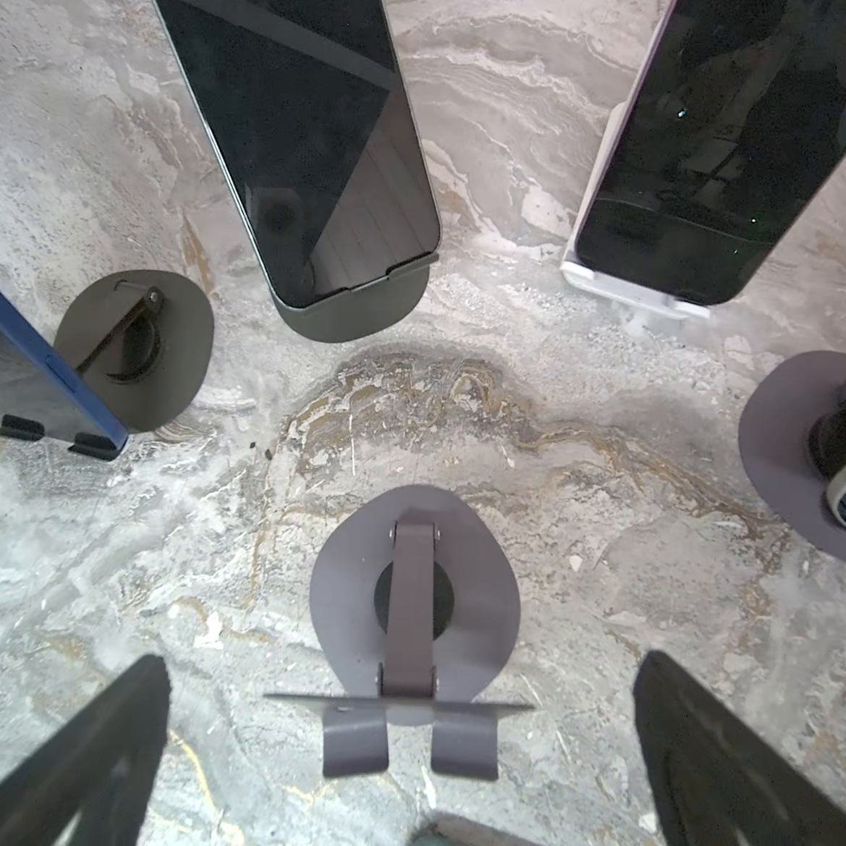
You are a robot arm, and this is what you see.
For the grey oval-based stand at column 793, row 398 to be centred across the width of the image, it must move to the left.
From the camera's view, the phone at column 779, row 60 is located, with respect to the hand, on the right.
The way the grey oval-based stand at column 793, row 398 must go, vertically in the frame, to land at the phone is up.
